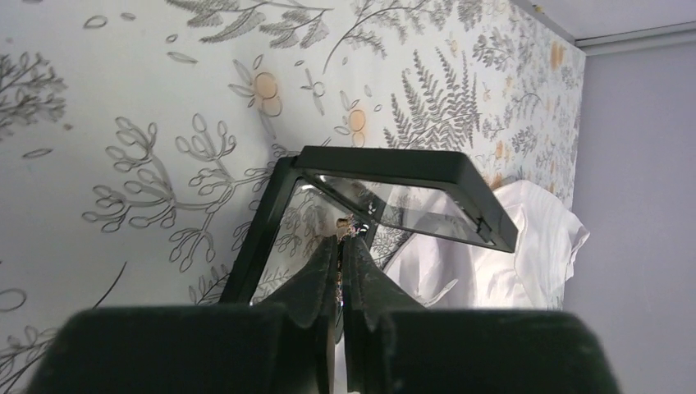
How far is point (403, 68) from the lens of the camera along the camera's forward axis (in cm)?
21.0

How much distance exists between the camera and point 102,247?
0.337 ft

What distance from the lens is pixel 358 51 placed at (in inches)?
7.01

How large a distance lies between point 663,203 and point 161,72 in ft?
2.740

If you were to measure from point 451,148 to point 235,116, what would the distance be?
184 millimetres

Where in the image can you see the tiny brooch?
(348, 223)

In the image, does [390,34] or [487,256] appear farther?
[487,256]

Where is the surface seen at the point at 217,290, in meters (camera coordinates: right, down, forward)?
(-0.050, 0.034, 0.132)

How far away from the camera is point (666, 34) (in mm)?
587

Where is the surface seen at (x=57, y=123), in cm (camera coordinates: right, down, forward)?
(-7.7, -2.0, 9.2)

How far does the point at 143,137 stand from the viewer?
10.8 centimetres

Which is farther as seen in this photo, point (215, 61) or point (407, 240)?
point (407, 240)

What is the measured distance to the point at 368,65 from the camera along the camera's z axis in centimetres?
18.5

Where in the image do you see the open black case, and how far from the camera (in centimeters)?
(394,166), 10.6 centimeters

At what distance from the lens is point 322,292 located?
85mm

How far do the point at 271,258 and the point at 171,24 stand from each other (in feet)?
0.301

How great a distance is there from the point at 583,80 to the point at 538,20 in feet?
1.217

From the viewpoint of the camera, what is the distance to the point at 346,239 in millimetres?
136

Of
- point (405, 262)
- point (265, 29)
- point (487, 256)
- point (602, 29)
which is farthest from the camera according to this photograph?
point (602, 29)
